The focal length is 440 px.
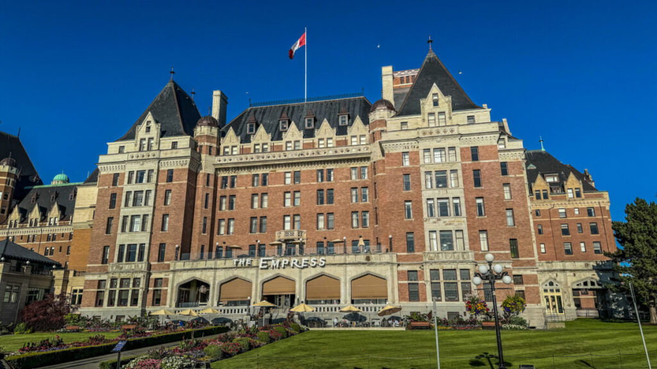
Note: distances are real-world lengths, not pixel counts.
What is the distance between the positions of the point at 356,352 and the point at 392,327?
14820 mm

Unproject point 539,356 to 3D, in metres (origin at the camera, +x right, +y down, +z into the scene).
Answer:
(11.83, 9.64, 24.69)

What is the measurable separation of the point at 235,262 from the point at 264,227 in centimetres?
756

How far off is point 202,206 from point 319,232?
1586 centimetres

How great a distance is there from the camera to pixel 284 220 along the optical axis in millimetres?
57375

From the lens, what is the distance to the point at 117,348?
68.7ft

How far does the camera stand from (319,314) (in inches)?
1762

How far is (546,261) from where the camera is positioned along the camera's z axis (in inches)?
2496

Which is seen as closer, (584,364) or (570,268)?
(584,364)

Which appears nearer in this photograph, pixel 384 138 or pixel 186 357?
pixel 186 357

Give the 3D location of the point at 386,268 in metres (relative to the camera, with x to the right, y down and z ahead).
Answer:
(6.22, 8.97, 47.25)

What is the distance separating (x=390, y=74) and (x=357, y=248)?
2666 cm

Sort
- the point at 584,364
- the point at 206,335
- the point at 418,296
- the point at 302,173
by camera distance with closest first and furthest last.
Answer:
the point at 584,364
the point at 206,335
the point at 418,296
the point at 302,173

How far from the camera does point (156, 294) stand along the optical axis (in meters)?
53.1

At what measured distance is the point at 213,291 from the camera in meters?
50.8

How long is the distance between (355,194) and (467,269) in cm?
1702

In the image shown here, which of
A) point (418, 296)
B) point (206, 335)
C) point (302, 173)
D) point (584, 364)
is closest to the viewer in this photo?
point (584, 364)

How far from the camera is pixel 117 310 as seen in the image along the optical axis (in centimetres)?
5219

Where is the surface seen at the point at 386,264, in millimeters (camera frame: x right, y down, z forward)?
(6228, 8568, 47312)

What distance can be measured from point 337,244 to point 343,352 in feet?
91.5

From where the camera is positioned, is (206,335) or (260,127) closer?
(206,335)

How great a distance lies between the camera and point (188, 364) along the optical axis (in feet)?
75.4

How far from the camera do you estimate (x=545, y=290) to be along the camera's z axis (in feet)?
202
